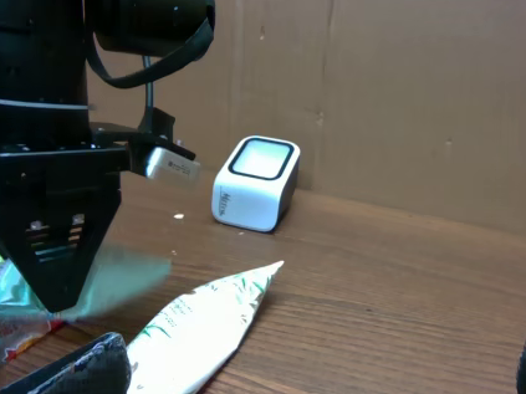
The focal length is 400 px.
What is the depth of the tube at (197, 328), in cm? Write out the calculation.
Actual span ≈ 6.1 cm
Opposite edges: (170, 303), (228, 357)
Apparent span = sqrt((228 - 170)^2 + (357 - 303)^2) = 79 px
Depth = focal length * actual span / apparent span = 400 * 6.1 / 79 = 30.9 cm
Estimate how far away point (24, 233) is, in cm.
22.4
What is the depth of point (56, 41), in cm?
20.6
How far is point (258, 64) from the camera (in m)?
0.614
